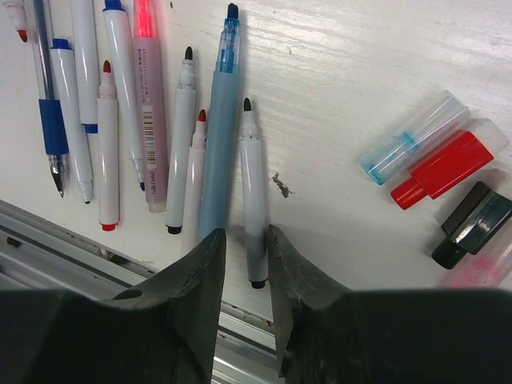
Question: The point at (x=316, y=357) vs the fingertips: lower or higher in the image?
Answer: Lower

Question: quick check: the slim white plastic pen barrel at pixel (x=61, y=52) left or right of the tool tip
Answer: Left

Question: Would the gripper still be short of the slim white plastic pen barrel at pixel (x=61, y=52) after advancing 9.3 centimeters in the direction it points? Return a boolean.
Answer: False

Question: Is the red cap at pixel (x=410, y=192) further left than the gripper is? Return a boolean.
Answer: False

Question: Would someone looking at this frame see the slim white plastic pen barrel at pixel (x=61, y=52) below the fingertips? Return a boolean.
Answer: False

